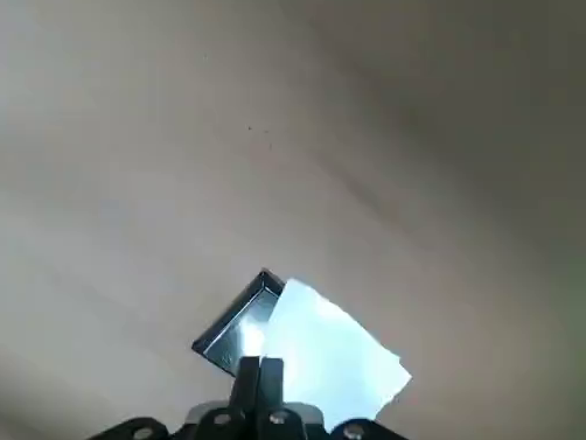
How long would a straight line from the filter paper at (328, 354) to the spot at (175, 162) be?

approximately 34.8 cm

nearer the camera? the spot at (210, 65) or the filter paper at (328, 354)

the filter paper at (328, 354)

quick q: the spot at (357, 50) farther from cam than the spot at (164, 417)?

no

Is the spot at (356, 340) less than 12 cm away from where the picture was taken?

no

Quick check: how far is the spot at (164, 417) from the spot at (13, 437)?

approximately 19.4 cm

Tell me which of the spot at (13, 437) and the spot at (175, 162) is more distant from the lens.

the spot at (13, 437)

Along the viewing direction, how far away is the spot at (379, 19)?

approximately 43.9 cm

